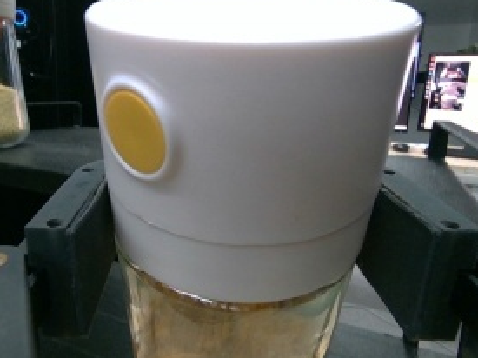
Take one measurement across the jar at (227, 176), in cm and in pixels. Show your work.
Real size ≈ 5.6 cm
Edges: (106, 176), (379, 176)
Apparent size = 379 − 106 = 273 px
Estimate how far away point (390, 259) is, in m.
0.086
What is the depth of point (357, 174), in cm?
7.0
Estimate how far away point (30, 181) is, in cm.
21.0
